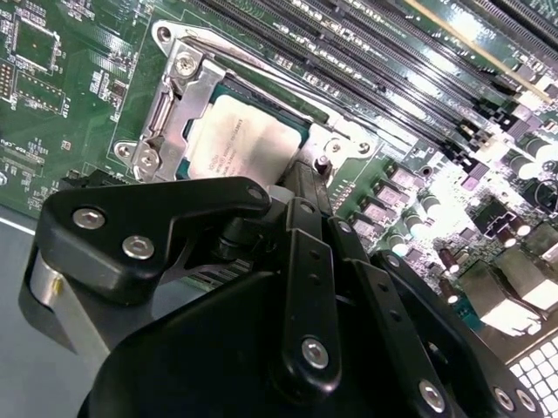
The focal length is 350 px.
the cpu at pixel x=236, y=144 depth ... 5.8 inches
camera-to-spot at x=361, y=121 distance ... 5.8 inches
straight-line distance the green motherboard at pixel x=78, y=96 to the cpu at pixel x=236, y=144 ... 2.8 inches
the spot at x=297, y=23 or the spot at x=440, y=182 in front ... The spot at x=297, y=23
